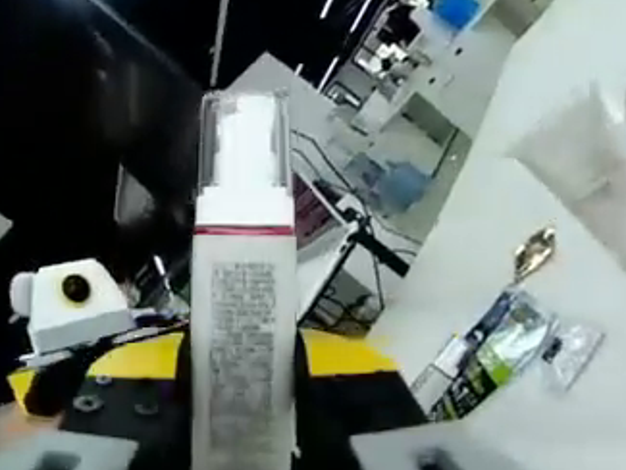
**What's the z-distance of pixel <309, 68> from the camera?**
~5.503 m

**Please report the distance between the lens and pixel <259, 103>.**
~0.112 m

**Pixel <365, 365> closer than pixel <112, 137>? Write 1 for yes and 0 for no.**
1

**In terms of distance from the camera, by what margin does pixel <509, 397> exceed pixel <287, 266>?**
~0.195 m

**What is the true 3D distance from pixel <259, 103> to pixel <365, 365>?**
~0.078 m

